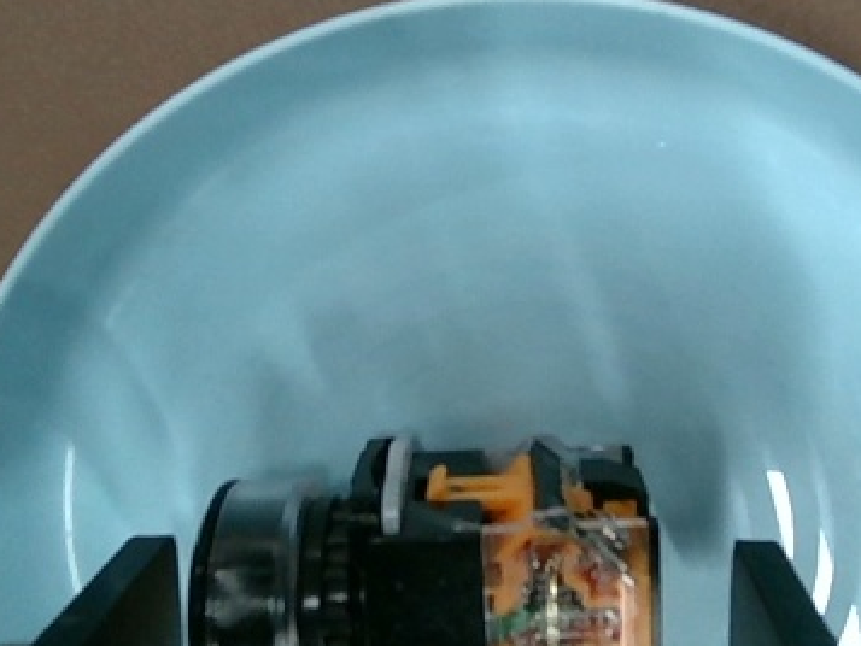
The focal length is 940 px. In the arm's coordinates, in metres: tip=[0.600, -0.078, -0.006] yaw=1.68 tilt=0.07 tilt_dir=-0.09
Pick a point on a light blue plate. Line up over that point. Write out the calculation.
Light blue plate: pixel (476, 218)
Going straight down, the gripper lands at: (455, 592)
Error right in the image ~ 0.005 m
Error up in the image ~ 0.068 m
Image right, in the arm's axes = (cos(yaw), sin(yaw)) = (cos(1.68), sin(1.68)) = (-0.109, 0.994)
Image up, in the arm's axes = (-sin(yaw), cos(yaw)) = (-0.994, -0.109)
Move = error right * image right + error up * image up = 0.005 * (-0.109, 0.994) + 0.068 * (-0.994, -0.109) = (-0.068, -0.002) m
Goal = tip + move = (0.600, -0.078) + (-0.068, -0.002) = (0.532, -0.080) m
Length of the move = sqrt((-0.068)**2 + (-0.002)**2) = 0.068 m
Already lined up (within 0.02 m)? 0.068 >= 0.02, so no
